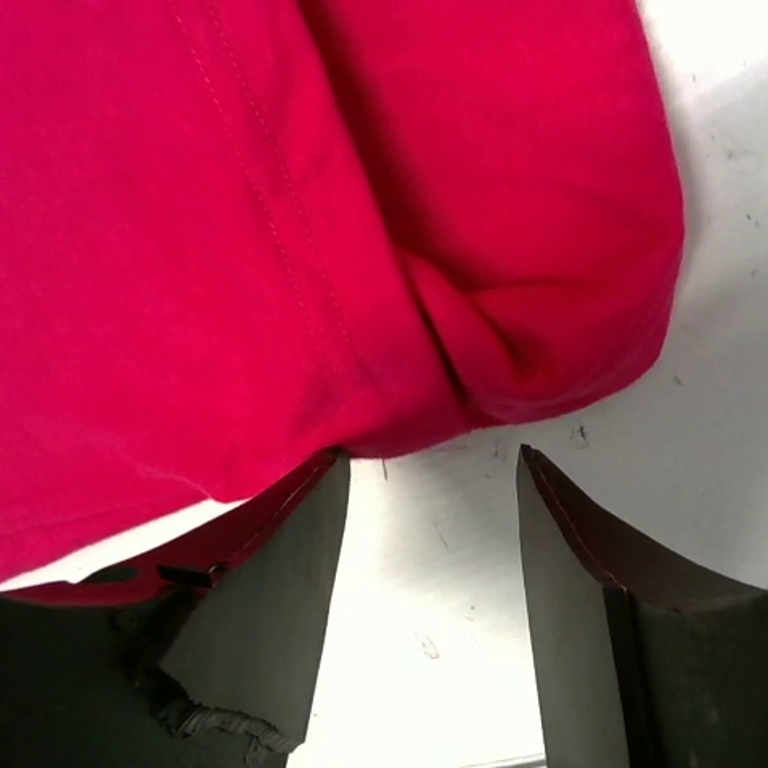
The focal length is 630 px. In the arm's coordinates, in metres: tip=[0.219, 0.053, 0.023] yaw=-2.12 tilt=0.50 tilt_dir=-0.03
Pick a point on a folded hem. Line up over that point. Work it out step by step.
Folded hem: pixel (522, 347)
Where the gripper would land: (440, 451)
Gap right in the image ≈ 0.020 m
Gap up in the image ≈ 0.031 m
Image right, in the arm's axes = (cos(yaw), sin(yaw)) = (cos(-2.12), sin(-2.12)) = (-0.522, -0.853)
Image up, in the arm's axes = (-sin(yaw), cos(yaw)) = (0.853, -0.522)
Move = gap right × image right + gap up × image up = 0.020 × (-0.522, -0.853) + 0.031 × (0.853, -0.522) = (0.016, -0.033) m
Target = tip + move = (0.219, 0.053) + (0.016, -0.033) = (0.235, 0.020) m
Distance to move = √(0.016² + (-0.033)²) = 0.037 m
Lined up before the move (within 0.02 m)? 0.037 ≥ 0.02, so no
